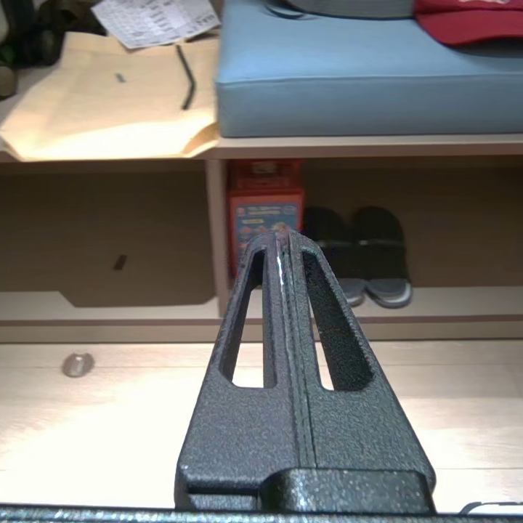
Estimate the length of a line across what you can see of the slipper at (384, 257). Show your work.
Actual span: about 10.3 cm
Opposite edges: (357, 261), (406, 254)
Span in pixels = sqrt((406 - 357)^2 + (261 - 254)^2) = 49 px
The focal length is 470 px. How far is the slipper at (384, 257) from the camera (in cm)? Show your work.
Depth = focal length * actual span / span in pixels = 470 * 10.3 / 49 = 98.8 cm
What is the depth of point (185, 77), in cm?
79.8
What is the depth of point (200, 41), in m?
0.908
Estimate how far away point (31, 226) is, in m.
1.076
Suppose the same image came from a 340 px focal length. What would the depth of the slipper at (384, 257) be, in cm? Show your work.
Depth = focal length * actual span / span in pixels = 340 * 10.3 / 49 = 71.5 cm
